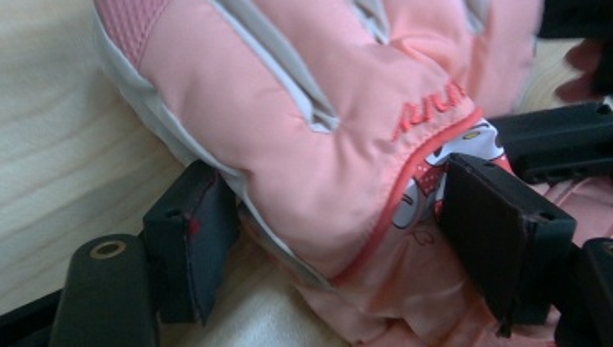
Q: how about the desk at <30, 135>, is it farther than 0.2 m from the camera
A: No.
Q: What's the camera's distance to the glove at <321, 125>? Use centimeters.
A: Looks like 8.4 cm.
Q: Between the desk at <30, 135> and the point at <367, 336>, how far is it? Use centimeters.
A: That's roughly 10.8 cm.
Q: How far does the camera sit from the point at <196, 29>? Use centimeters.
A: The camera is 8.0 cm from the point at <196, 29>.
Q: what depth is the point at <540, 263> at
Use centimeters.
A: Its depth is about 6.5 cm.
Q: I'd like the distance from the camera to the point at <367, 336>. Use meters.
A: 0.101 m.
